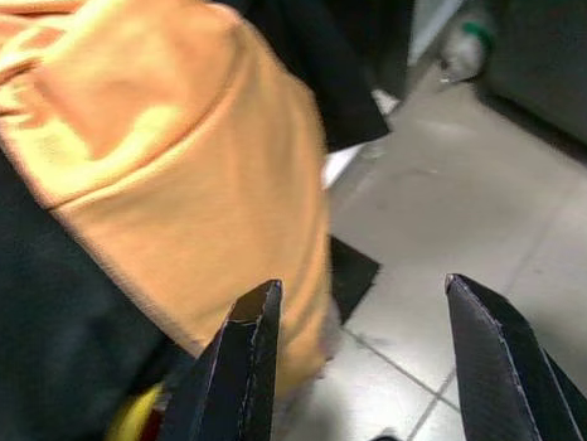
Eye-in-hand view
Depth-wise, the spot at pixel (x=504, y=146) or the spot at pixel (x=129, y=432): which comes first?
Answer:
spot at pixel (x=129, y=432)
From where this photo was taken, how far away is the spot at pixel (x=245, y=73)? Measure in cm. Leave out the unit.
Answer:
15.5
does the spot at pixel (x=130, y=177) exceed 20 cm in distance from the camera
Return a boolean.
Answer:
False
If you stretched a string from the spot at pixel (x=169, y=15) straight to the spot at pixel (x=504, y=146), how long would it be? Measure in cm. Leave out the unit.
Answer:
77.4
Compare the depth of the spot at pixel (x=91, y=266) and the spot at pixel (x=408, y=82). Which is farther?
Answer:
spot at pixel (x=408, y=82)
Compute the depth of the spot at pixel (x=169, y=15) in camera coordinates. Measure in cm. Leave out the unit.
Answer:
14.4
